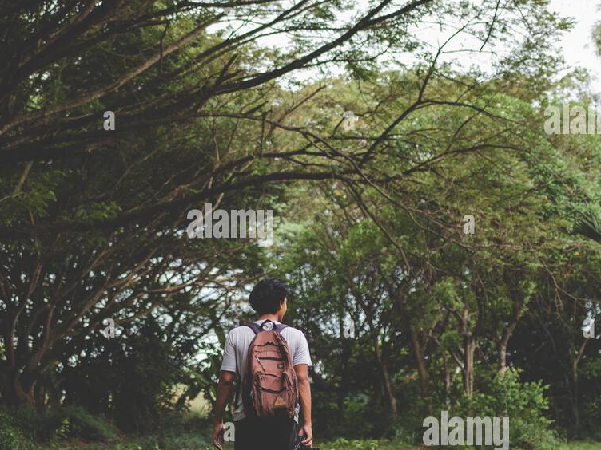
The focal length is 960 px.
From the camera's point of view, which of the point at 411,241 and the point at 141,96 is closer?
the point at 141,96

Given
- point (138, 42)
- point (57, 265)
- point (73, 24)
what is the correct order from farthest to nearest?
point (57, 265) > point (138, 42) > point (73, 24)

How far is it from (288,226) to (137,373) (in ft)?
20.3

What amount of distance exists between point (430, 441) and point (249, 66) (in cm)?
855

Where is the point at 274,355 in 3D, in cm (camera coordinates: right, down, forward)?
(-17, 83, 613)

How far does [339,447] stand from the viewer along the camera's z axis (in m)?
15.7

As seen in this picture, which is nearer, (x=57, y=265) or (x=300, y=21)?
(x=300, y=21)

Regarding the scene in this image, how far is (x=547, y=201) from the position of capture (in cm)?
1918

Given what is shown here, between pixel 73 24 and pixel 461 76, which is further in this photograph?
pixel 461 76

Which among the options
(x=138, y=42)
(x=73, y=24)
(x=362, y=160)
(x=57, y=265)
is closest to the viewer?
(x=73, y=24)

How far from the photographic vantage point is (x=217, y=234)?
22381 millimetres

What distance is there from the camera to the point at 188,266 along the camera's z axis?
24.9 m

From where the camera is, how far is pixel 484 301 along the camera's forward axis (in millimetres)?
21189

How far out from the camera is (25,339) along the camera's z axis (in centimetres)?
2213

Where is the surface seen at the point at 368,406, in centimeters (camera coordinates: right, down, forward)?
(173, 469, 2486)

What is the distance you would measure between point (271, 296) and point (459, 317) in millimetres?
15609

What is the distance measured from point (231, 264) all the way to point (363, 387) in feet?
15.5

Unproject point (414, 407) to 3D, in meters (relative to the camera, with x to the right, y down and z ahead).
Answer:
(2.69, 4.33, 22.97)

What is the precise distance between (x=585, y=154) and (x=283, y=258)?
824 cm

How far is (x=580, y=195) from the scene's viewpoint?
20.7m

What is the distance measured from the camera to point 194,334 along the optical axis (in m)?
26.3

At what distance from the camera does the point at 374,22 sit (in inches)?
520

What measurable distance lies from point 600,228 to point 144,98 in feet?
24.9
